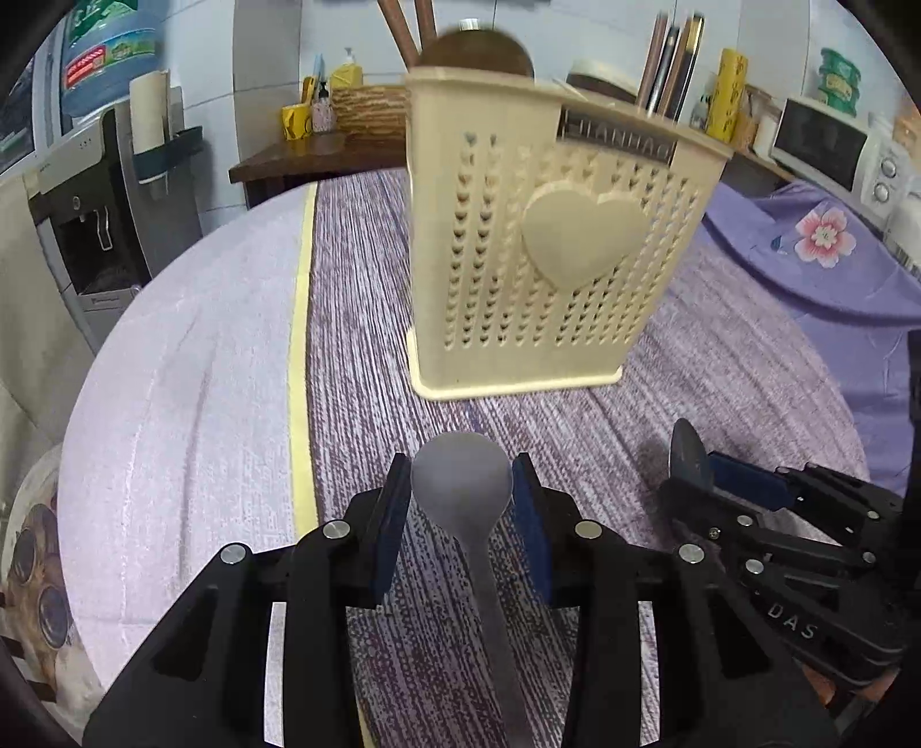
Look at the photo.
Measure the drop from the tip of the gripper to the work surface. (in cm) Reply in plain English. The tool tip's height over the work surface is 3.1cm.
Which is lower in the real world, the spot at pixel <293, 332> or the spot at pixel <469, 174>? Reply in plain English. Of the spot at pixel <293, 332> and the spot at pixel <469, 174>, the spot at pixel <293, 332> is lower.
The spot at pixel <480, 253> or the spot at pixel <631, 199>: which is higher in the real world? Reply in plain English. Of the spot at pixel <480, 253> and the spot at pixel <631, 199>, the spot at pixel <631, 199> is higher.
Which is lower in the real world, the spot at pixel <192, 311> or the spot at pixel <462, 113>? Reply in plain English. The one that's lower is the spot at pixel <192, 311>.
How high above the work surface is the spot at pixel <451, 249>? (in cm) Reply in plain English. Measured up from the work surface, the spot at pixel <451, 249> is at 8.8cm.
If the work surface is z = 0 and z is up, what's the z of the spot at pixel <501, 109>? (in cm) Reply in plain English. Measured up from the work surface, the spot at pixel <501, 109> is at 14.2cm.
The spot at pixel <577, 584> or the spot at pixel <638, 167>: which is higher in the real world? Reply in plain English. Of the spot at pixel <577, 584> and the spot at pixel <638, 167>, the spot at pixel <638, 167> is higher.
